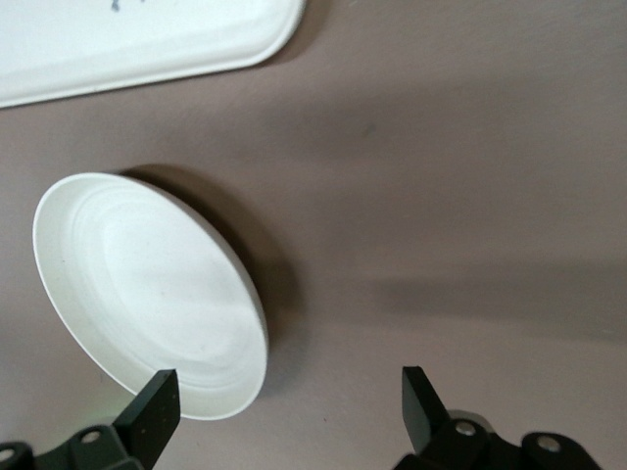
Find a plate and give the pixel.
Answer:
146,289
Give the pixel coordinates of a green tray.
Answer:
not in this picture
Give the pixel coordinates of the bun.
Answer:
not in the image
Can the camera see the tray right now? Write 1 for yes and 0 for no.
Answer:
1
